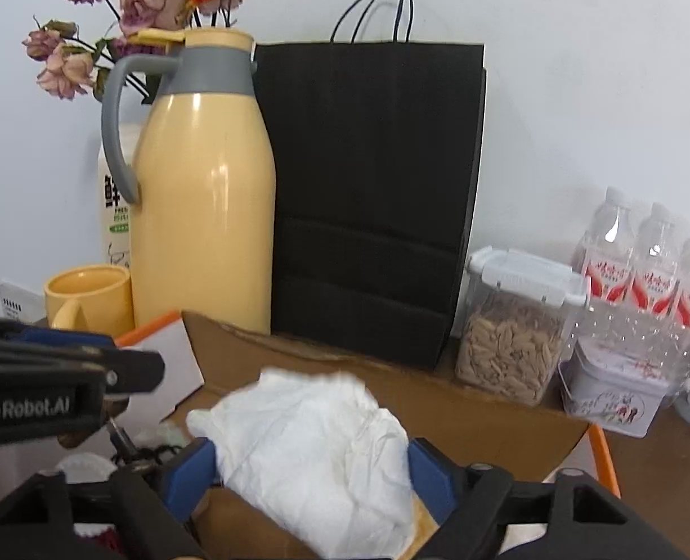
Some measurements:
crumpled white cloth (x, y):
(317, 459)
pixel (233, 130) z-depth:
12.7 inches.
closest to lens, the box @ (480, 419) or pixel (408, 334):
The box @ (480, 419).
